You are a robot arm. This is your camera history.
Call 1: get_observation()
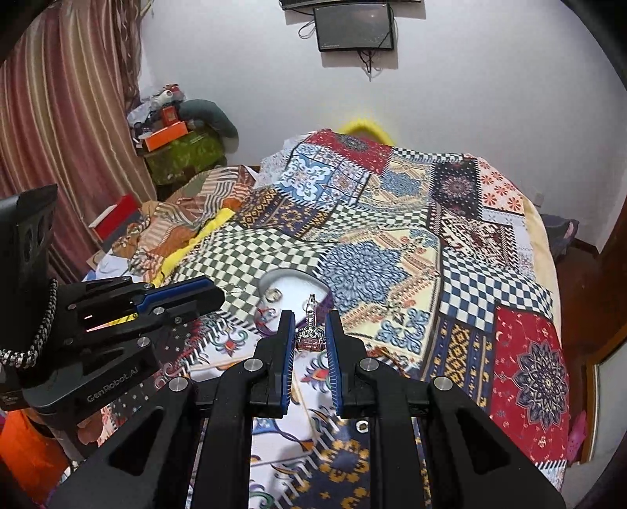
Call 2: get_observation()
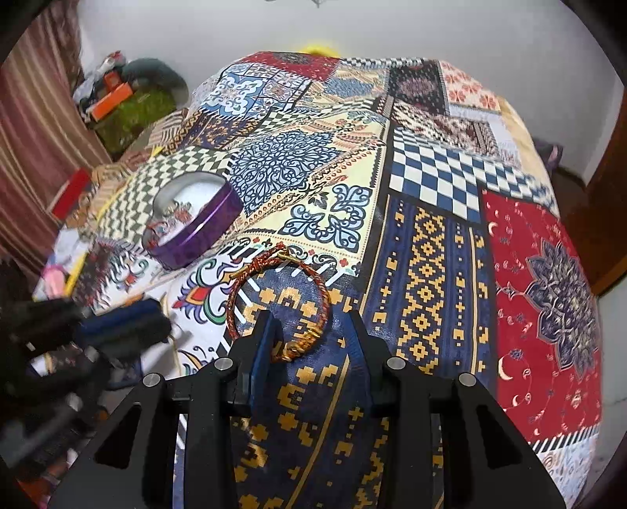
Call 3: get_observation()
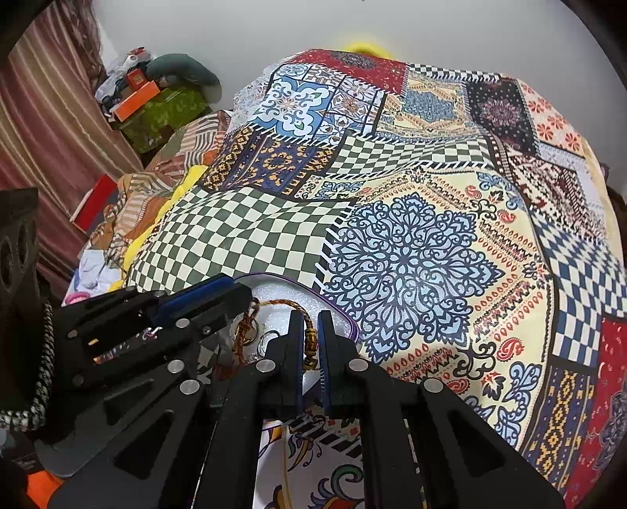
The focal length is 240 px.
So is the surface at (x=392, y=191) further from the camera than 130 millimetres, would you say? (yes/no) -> Yes.
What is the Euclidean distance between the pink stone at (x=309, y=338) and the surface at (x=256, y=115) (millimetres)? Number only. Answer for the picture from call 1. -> 1651
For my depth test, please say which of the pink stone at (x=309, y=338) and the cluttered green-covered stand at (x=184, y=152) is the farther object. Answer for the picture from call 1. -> cluttered green-covered stand
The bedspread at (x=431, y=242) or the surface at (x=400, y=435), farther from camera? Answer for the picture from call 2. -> bedspread at (x=431, y=242)
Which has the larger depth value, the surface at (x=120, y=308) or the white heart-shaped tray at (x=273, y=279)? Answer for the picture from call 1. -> white heart-shaped tray at (x=273, y=279)
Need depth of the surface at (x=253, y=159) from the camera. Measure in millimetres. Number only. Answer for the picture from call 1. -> 1666
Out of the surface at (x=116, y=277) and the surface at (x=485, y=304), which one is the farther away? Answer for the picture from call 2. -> surface at (x=116, y=277)
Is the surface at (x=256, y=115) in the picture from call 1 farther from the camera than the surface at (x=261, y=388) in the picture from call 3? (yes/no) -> Yes.
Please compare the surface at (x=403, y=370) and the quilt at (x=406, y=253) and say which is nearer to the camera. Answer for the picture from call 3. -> surface at (x=403, y=370)
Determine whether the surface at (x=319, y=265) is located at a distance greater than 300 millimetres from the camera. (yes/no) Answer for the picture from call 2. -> No.
